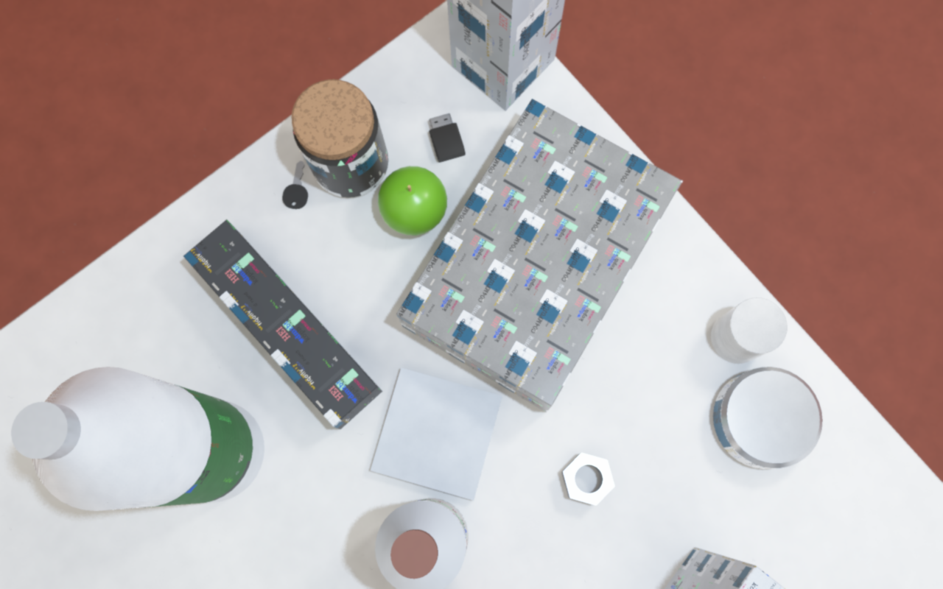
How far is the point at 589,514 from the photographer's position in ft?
2.476

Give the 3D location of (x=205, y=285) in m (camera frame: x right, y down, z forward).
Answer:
(-0.242, -0.008, 0.801)

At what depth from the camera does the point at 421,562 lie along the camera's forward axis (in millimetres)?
561

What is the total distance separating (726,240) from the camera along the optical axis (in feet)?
5.470

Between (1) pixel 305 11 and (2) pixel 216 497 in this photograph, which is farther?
(1) pixel 305 11

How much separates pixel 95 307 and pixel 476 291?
35.2 centimetres

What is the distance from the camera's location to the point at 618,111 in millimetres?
1725

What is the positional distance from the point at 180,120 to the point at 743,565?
4.793ft

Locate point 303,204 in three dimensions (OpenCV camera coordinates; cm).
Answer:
(-15.6, -8.3, 81.3)

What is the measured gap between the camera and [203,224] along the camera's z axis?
813mm

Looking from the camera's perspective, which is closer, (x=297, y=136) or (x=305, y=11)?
(x=297, y=136)

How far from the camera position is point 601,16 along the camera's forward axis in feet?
5.800

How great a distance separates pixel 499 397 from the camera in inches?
30.19

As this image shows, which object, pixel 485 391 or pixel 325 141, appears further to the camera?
pixel 485 391

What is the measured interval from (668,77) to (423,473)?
1.222 m

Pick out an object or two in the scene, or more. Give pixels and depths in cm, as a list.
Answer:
- plug (446, 138): 81.7 cm
- box (283, 325): 75.2 cm

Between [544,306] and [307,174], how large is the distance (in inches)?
10.34

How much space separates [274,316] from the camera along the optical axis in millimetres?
754
